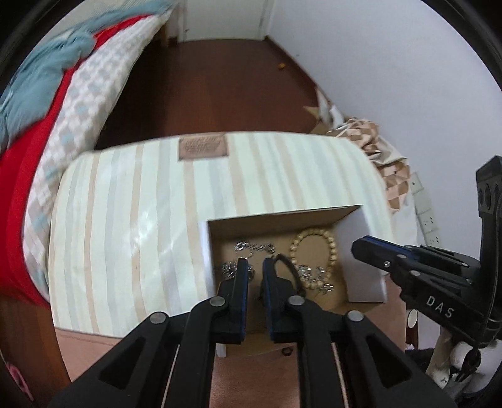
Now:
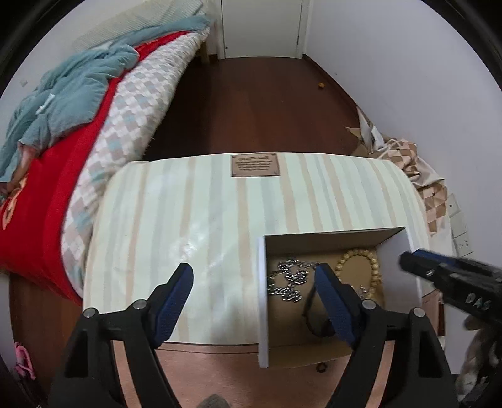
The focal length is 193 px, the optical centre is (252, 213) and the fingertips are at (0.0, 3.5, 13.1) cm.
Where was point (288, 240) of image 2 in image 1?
[235, 223]
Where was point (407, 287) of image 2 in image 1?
[368, 268]
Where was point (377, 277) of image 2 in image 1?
[335, 256]
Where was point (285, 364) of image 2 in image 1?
[245, 352]
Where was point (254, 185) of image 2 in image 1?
[202, 168]
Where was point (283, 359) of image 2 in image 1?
[241, 348]
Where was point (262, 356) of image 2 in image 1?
[219, 345]
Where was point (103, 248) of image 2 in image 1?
[60, 247]
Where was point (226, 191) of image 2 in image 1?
[173, 176]
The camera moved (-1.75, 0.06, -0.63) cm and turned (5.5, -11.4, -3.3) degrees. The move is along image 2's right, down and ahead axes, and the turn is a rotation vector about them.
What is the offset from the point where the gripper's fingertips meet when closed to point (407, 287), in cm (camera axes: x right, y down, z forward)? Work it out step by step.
Match in image 1: (368, 268)
Lens distortion: too large to triangulate
Depth ~ 16.1 cm
Right of the camera ~ 18.5 cm
Down from the camera ~ 8.8 cm
Offset = (right, down, depth) - fingertips = (18.5, 8.8, 16.1) - (0.0, 3.5, 13.1) = (18.5, 5.3, 3.0) cm
Between the fingers? no
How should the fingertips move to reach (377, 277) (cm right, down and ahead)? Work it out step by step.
Match in image 1: (335, 256)
Lens distortion: too large to triangulate
Depth ~ 21.2 cm
Right of the camera ~ 17.0 cm
Down from the camera ~ 8.7 cm
Offset = (right, down, depth) - fingertips = (17.0, 8.7, 21.2) - (0.0, 3.5, 13.1) = (17.0, 5.2, 8.1) cm
Between the fingers? no
